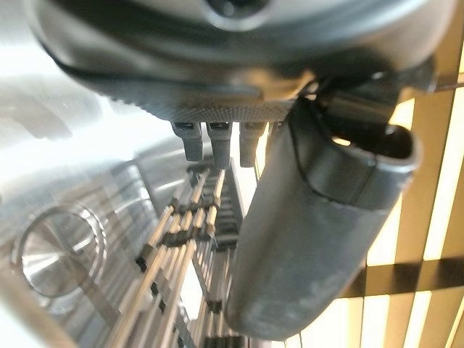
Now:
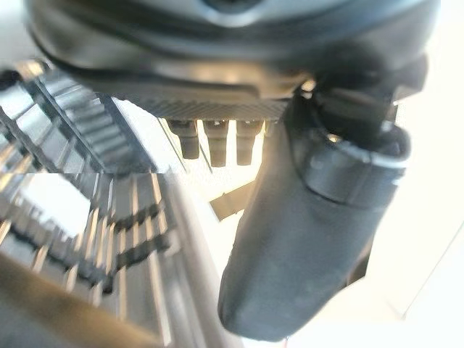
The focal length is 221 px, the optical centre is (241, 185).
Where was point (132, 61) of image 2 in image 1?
on the gripper
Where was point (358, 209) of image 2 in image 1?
on the gripper
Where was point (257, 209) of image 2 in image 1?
on the gripper
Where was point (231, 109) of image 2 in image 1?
on the gripper
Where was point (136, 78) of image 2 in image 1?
on the gripper
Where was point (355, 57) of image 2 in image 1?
on the gripper
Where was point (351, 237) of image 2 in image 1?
on the gripper
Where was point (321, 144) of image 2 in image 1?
on the gripper
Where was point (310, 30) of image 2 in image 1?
on the gripper
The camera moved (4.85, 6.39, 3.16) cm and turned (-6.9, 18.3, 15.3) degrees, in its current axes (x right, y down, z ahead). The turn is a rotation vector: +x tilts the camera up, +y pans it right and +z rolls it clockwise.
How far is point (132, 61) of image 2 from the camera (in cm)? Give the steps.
In image 1: it moves with the camera, so can't triangulate
Depth by eye ≈ 4.9 cm
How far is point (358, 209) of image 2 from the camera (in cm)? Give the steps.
In image 1: it moves with the camera, so can't triangulate
Depth by eye ≈ 5.0 cm
